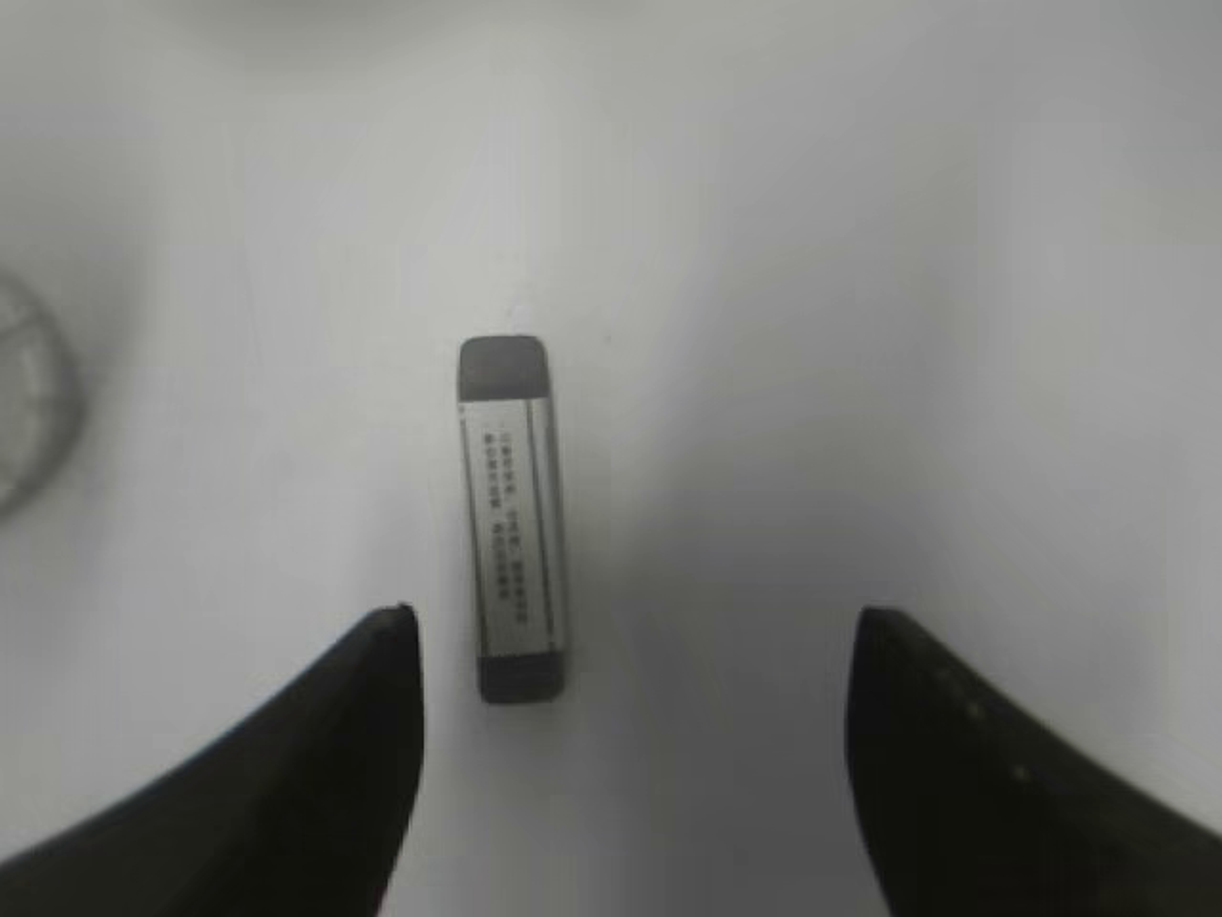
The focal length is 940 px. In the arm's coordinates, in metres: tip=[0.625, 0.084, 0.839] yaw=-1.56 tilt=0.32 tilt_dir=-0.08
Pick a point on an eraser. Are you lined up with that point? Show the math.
Eraser: at (512, 520)
Going straight down, the gripper lands at: (616, 599)
Error right in the picture ≈ -0.019 m
Error up in the picture ≈ 0.016 m
Picture right, in the arm's axes = (cos(yaw), sin(yaw)) = (cos(-1.56), sin(-1.56)) = (0.011, -1.000)
Picture up, in the arm's axes = (-sin(yaw), cos(yaw)) = (1.000, 0.011)
Move = error right · picture right + error up · picture up = -0.019 · (0.011, -1.000) + 0.016 · (1.000, 0.011) = (0.016, 0.019) m
New position = tip + move = (0.625, 0.084) + (0.016, 0.019) = (0.641, 0.103) m
Distance to move = √(0.016² + 0.019²) = 0.025 m
Lined up (within 0.02 m)? 0.025 ≥ 0.02, so no
